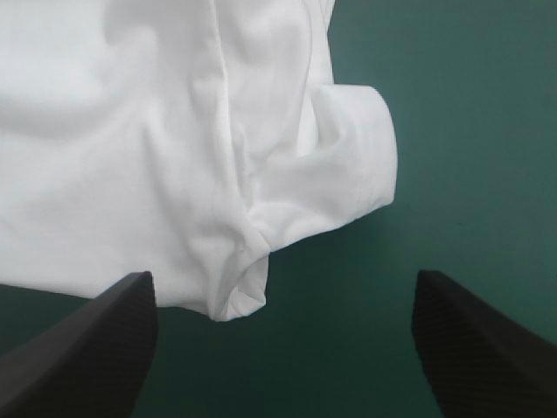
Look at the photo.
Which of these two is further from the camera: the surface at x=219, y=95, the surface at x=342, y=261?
I think the surface at x=342, y=261.

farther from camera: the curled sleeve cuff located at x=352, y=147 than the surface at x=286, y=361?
no

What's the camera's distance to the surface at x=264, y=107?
172 millimeters.

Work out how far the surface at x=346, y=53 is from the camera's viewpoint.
About 204 millimeters from the camera.

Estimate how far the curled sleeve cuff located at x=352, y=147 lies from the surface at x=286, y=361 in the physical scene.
About 116 millimeters.

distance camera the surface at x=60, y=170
Its depth is about 209 millimeters.

